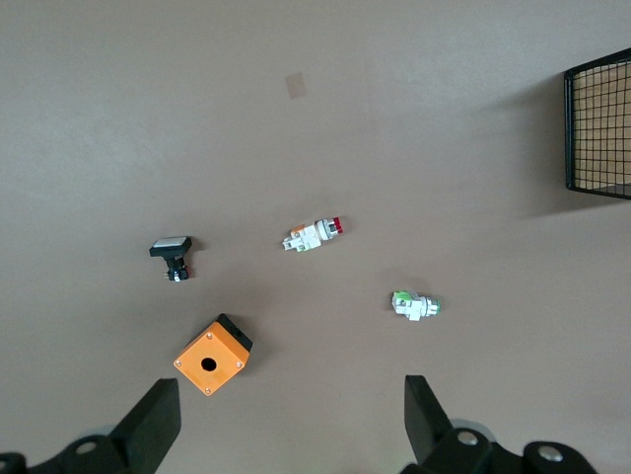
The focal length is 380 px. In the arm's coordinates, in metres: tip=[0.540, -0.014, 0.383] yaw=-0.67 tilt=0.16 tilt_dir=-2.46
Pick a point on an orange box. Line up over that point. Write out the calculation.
Orange box: pixel (212, 356)
Where the gripper would land: (320, 220)
Gap right in the picture: about -0.154 m
Gap up in the picture: about -0.184 m
Picture right, in the arm's axes = (cos(yaw), sin(yaw)) = (cos(-0.67), sin(-0.67)) = (0.784, -0.621)
Picture up, in the arm's axes = (-sin(yaw), cos(yaw)) = (0.621, 0.784)
Move = gap right * picture right + gap up * picture up = -0.154 * (0.784, -0.621) + (-0.184) * (0.621, 0.784) = (-0.235, -0.049) m
Target = tip + move = (0.540, -0.014) + (-0.235, -0.049) = (0.305, -0.063) m
Length of the move = sqrt((-0.235)^2 + (-0.049)^2) = 0.240 m
Lined up before moving (within 0.02 m)? 0.240 >= 0.02, so no
